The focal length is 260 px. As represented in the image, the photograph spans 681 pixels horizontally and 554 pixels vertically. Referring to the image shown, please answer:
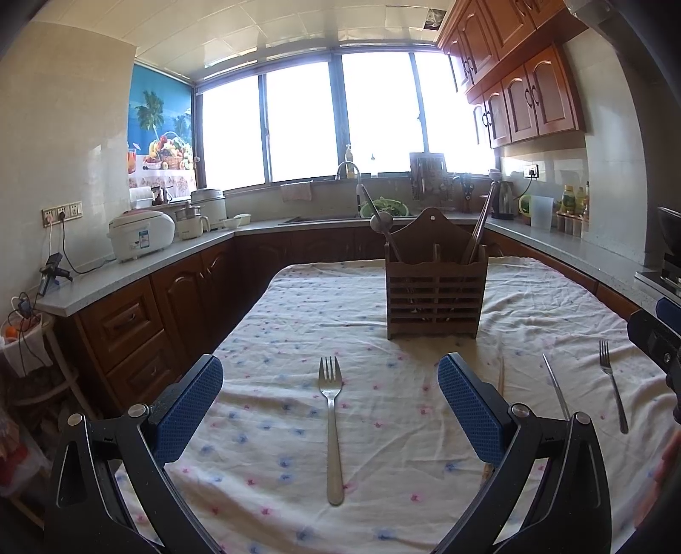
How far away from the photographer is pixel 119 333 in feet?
2.240

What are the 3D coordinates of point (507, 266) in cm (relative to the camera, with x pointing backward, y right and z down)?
(-61.0, 50.4, -3.8)

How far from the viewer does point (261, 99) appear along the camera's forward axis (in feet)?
6.153

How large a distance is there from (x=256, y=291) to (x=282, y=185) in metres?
0.853

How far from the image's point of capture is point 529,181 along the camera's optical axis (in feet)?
4.389

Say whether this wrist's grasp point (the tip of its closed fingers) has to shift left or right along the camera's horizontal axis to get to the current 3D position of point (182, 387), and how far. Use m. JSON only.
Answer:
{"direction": "left", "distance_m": 0.050}

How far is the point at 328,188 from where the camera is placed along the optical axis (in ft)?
6.127

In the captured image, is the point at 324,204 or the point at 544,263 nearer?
the point at 544,263

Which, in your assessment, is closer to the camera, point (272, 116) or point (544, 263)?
point (544, 263)

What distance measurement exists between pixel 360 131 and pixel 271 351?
201.5cm

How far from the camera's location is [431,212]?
0.372 metres

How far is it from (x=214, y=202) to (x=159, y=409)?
189.3cm

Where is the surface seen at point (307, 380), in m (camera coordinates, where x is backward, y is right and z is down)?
(-0.306, -0.025, 0.123)

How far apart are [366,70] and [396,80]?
27.5 centimetres

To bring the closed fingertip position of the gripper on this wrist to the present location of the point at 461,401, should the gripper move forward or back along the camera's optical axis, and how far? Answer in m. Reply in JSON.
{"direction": "back", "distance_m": 0.054}

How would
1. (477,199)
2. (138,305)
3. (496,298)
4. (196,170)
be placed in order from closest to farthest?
1. (496,298)
2. (138,305)
3. (477,199)
4. (196,170)

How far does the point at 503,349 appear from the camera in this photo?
30.7cm

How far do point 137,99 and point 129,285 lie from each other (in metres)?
1.551

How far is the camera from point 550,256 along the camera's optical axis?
0.635 metres

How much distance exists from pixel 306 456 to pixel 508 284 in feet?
1.855

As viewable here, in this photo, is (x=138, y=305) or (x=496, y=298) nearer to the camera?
(x=496, y=298)

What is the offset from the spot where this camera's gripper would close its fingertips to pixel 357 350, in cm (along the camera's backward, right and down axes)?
(-22.9, 4.3, 6.4)

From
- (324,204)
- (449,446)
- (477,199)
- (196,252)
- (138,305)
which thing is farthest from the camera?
(324,204)

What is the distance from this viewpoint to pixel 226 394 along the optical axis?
282 mm

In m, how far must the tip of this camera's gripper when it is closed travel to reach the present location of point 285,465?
0.148

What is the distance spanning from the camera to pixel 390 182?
1787 millimetres

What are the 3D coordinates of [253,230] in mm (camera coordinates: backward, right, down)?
(-1485, -432, -286)
